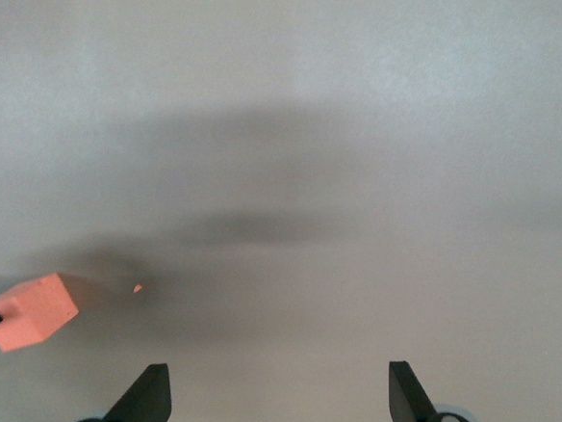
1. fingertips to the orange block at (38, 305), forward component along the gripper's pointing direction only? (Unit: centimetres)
25.7cm
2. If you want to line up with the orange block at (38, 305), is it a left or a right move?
Left
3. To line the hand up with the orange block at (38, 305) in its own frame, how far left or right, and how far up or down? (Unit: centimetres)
Left by 29.2cm; down by 5.4cm
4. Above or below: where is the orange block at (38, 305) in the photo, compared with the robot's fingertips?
Above
